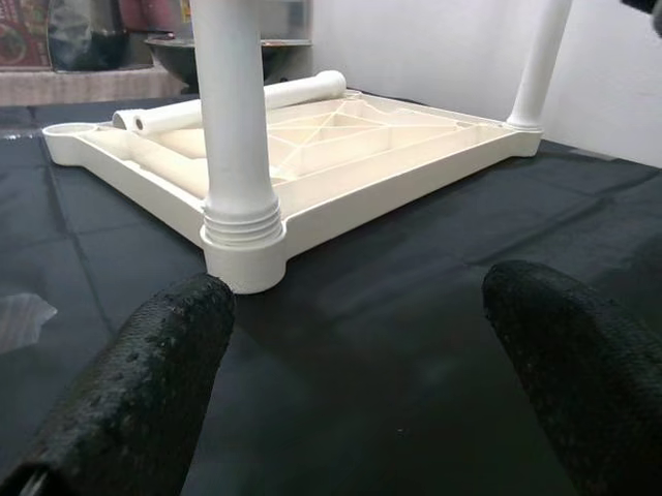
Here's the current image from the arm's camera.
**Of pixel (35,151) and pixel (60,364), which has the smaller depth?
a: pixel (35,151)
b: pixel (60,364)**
b: pixel (60,364)

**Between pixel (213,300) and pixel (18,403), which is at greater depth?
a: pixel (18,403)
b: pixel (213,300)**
a: pixel (18,403)

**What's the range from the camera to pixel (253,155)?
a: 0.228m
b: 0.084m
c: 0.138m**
a: 0.228m

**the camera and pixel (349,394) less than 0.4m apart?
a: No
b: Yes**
b: Yes

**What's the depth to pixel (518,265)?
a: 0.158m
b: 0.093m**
b: 0.093m

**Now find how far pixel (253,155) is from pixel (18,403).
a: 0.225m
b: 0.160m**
b: 0.160m

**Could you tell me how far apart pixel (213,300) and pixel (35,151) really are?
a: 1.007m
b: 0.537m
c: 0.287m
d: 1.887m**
b: 0.537m

